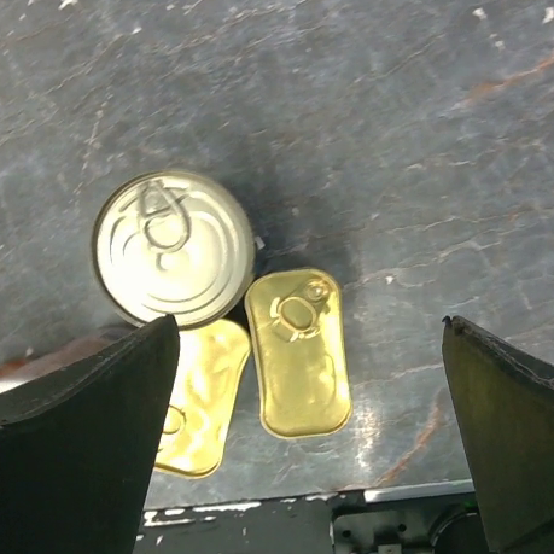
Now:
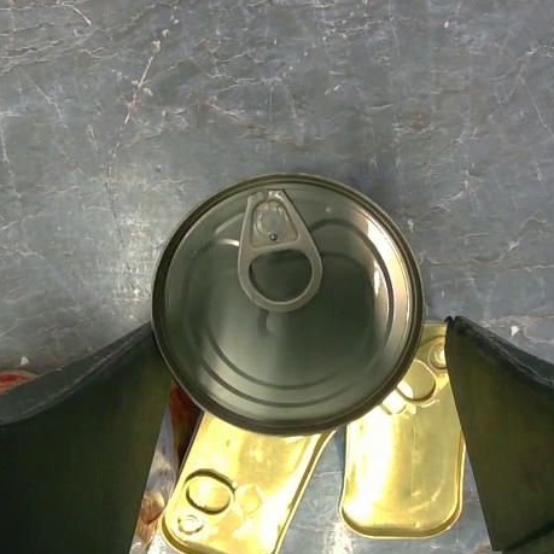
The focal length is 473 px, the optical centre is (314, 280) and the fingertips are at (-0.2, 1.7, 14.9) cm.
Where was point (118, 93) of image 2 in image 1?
[77, 149]
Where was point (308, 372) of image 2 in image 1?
[193, 289]
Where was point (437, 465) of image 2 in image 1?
[328, 377]
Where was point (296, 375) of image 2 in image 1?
[186, 293]
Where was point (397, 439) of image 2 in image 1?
[295, 361]
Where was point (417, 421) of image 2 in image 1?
[307, 345]
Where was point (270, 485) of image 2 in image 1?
[209, 407]
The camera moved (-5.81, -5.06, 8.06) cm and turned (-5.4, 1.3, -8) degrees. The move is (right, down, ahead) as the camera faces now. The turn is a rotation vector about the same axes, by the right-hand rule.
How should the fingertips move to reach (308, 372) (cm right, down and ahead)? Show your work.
Same point in image 1: (193, 289)
Lens distortion: small
Corrected for the turn = (193, 289) rotated by (5.4, -1.3, 8) degrees = (184, 227)
Parallax in y = 227 - 372 = -145 px
Pixels from centre = 227 - 280 = -53 px
Depth = (focal length × move down - pixels from centre × move ahead) / parallax = (473 × (-5.06) - (-53) × 8.06) / (-145) = (-2393.38 - (-427.18)) / (-145) = -1966.2 / (-145) = 13.6 cm
Right of the camera = (x - centre x) × depth / focal length = (308 - 314) × 13.6 / 473 = -0.2 cm
Down from the camera = (y - centre y) × depth / focal length = (372 - 280) × 13.6 / 473 = 2.6 cm
From the fingertips = (right, down, depth) - fingertips = (-0.2, 2.6, 13.6) - (-0.2, 1.7, 14.9) = (0.0, 0.9, -1.3) cm
Is that point where the fingertips would close? yes
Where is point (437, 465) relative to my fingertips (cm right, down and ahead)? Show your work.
Same point in image 1: (328, 377)
Lens distortion: small
Corrected for the turn = (328, 377) rotated by (5.4, -1.3, 8) degrees = (307, 332)
Parallax in y = 332 - 465 = -133 px
Pixels from centre = 332 - 280 = 52 px
Depth = (focal length × move down - pixels from centre × move ahead) / parallax = (473 × (-5.06) - 52 × 8.06) / (-133) = (-2393.38 - 419.12) / (-133) = -2812.5 / (-133) = 21.1 cm
Right of the camera = (x - centre x) × depth / focal length = (437 - 314) × 21.1 / 473 = 5.5 cm
Down from the camera = (y - centre y) × depth / focal length = (465 - 280) × 21.1 / 473 = 8.3 cm
From the fingertips = (right, down, depth) - fingertips = (5.5, 8.3, 21.1) - (-0.2, 1.7, 14.9) = (5.7, 6.6, 6.2) cm
Is that point where the fingertips would close? no
